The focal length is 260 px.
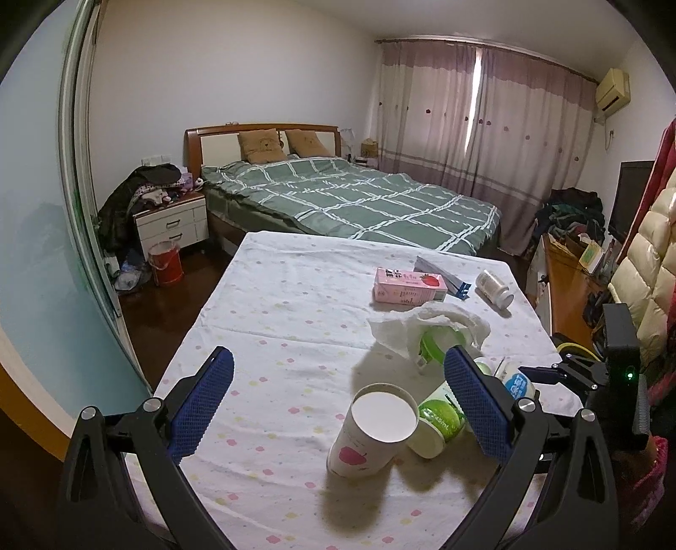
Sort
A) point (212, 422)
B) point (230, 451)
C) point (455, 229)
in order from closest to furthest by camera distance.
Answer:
point (230, 451) → point (212, 422) → point (455, 229)

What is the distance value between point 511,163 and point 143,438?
329.1 cm

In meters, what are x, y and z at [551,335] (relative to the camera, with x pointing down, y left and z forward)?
(0.199, -0.757, 0.660)

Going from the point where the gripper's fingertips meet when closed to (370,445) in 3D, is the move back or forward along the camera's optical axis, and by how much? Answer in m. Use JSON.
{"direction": "forward", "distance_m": 0.026}

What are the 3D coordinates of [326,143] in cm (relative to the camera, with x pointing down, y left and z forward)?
(-161.4, 10.4, 281.9)

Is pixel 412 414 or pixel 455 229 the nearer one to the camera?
pixel 412 414

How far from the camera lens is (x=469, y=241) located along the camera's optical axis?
114.5cm

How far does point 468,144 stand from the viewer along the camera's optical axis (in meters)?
2.497

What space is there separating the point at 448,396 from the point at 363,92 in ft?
12.533

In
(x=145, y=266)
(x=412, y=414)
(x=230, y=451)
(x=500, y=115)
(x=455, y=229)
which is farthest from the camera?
(x=500, y=115)

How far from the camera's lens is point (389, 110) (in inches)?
115.43

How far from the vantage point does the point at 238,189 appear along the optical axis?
161.3cm

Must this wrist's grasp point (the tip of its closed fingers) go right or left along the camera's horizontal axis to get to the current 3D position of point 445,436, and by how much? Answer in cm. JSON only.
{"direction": "right", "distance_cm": 9.6}

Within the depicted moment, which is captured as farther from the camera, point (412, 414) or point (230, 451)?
point (230, 451)

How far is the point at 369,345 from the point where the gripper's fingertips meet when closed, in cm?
22.6

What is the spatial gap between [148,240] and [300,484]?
6.213 feet

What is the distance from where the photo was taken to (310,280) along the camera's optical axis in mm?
462

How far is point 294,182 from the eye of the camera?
6.125 ft

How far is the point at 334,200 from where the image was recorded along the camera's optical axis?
1.525 metres

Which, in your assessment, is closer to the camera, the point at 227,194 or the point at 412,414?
the point at 412,414

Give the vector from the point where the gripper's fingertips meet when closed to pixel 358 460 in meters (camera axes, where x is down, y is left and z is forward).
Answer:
(0.110, -0.018, 0.039)

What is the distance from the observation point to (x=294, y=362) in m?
0.308

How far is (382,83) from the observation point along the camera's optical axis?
2.814m

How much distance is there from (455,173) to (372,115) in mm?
1456

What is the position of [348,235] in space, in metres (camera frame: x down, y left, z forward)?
(-0.184, -0.057, 1.108)

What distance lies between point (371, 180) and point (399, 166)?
1323 millimetres

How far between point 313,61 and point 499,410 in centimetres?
328.6
